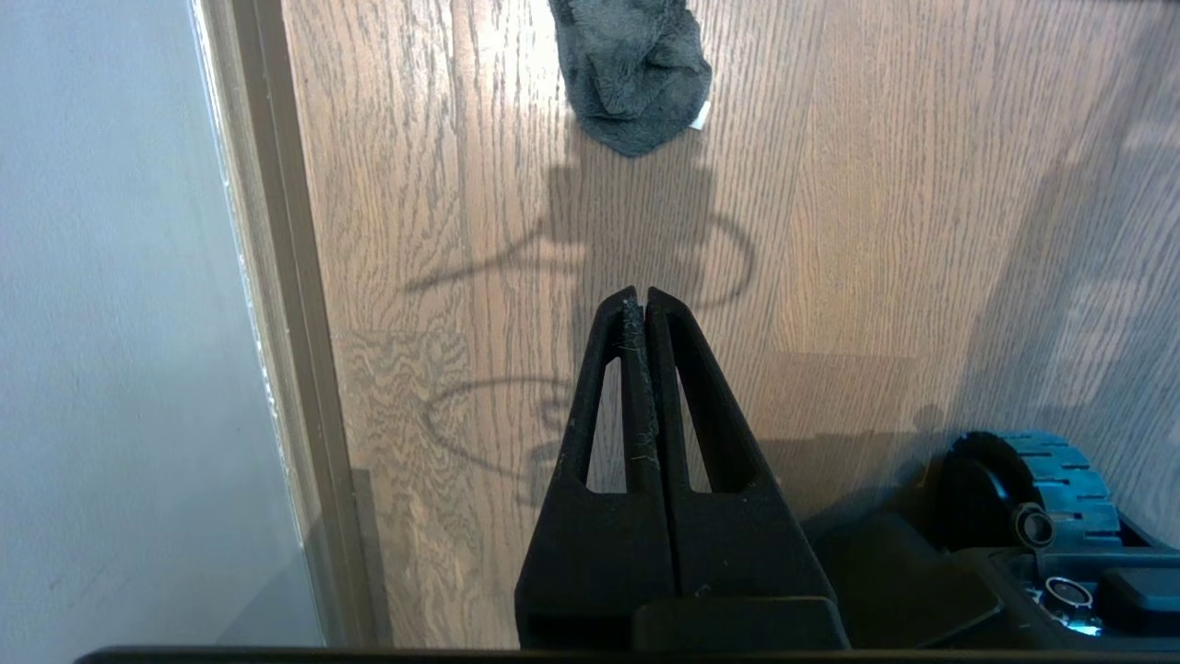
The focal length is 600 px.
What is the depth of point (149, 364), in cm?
32.8
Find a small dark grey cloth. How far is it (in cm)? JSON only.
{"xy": [637, 72], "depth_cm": 39.6}
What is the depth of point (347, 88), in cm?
42.7
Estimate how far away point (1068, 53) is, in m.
0.413
